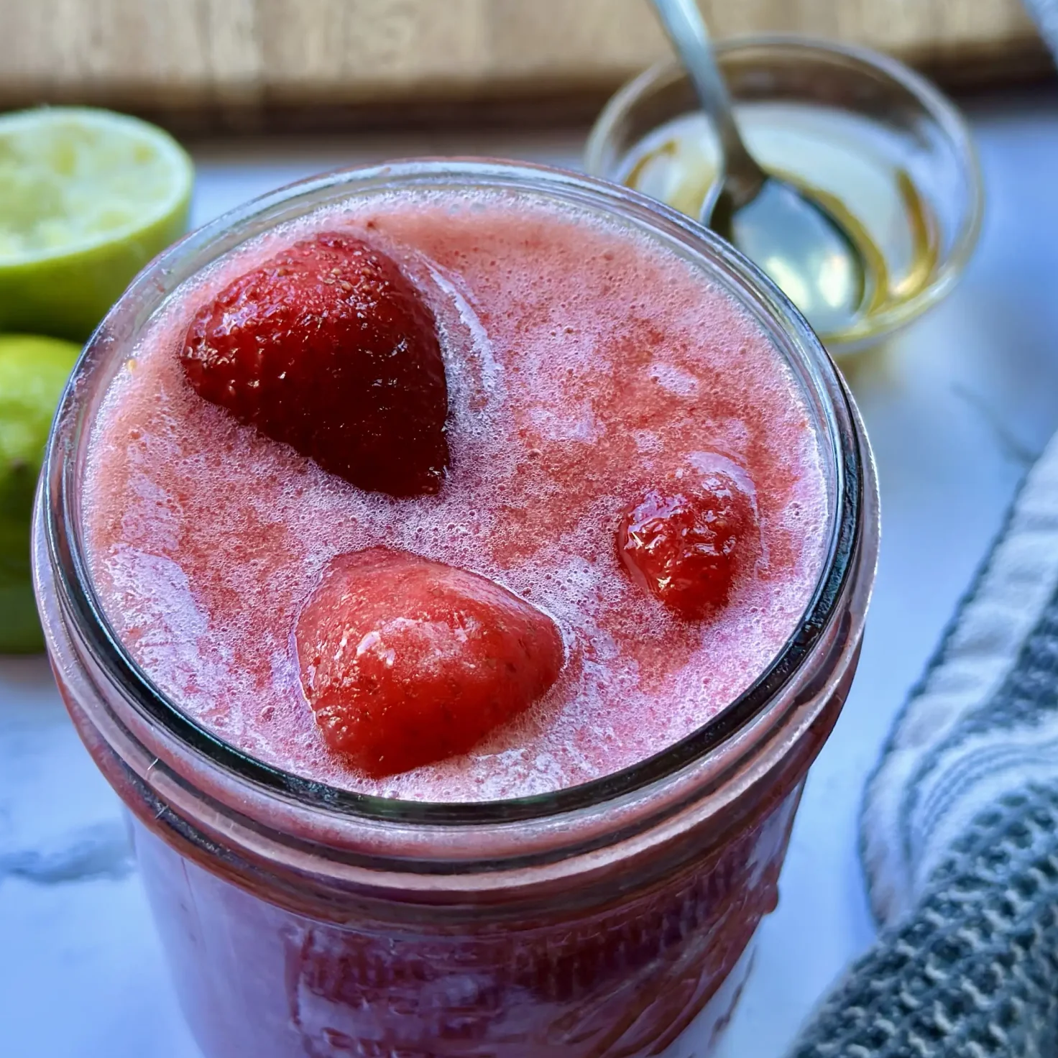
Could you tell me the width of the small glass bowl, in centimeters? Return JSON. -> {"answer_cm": 6.4}
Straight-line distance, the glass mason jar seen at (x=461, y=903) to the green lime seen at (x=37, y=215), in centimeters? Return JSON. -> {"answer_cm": 18.0}
